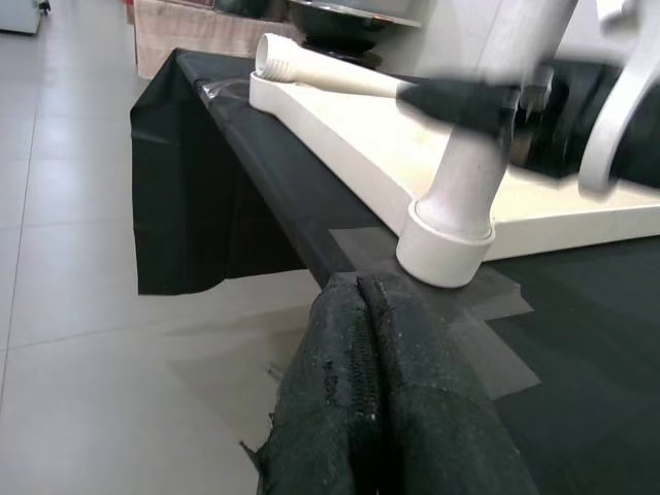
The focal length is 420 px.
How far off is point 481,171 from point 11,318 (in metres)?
1.208

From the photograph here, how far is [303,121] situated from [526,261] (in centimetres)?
25.0

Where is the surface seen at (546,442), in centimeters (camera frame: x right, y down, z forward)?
(9.2, 8.5, 18.5)

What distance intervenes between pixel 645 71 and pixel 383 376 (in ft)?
0.586

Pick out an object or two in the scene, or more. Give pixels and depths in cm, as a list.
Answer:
- socket (446, 242): 25.1 cm

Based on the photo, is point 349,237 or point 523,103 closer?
point 523,103

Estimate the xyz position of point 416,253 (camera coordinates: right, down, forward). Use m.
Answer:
(0.050, 0.002, 0.260)

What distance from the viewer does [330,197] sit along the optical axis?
35.0 centimetres

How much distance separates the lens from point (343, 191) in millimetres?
365

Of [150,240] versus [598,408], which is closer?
[598,408]

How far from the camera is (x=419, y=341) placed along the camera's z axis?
0.068 m

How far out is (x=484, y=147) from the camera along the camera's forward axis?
0.708 feet

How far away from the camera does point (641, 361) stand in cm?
25.9

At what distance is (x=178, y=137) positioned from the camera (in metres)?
0.754

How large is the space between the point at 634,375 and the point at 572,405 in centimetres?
6.8

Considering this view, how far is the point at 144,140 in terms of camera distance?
75.4 centimetres

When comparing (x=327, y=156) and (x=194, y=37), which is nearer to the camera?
(x=327, y=156)

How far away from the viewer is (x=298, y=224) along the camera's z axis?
1.012 feet
